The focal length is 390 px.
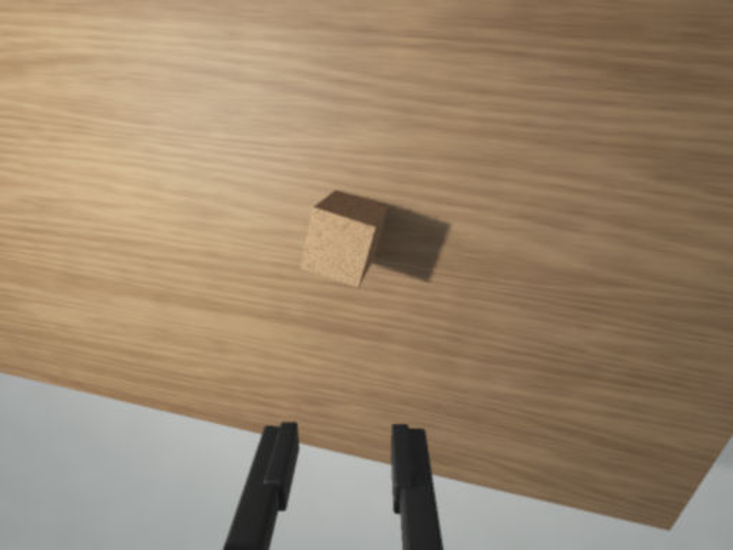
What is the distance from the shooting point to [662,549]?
4.782 feet

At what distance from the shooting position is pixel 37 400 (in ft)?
6.17

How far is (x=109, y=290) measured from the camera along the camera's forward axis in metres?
0.59

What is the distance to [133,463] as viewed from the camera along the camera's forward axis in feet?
6.32

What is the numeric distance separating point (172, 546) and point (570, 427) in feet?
8.17

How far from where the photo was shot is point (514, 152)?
0.40 metres

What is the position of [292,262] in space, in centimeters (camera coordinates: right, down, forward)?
(-9.5, -1.6, 50.7)

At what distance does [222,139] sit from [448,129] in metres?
0.26

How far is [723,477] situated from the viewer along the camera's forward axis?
1281mm

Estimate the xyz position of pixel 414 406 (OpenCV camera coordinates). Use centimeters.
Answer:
(6.8, 18.7, 56.1)

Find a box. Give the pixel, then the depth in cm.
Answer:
[344, 237], 39.0 cm

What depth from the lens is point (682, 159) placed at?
0.37 m

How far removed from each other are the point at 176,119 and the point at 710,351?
0.67 m

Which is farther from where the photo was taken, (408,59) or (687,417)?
(687,417)

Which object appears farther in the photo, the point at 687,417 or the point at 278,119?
the point at 687,417

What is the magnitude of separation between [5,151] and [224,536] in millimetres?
2143

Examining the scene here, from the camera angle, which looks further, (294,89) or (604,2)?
(294,89)

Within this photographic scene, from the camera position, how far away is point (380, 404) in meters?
0.57
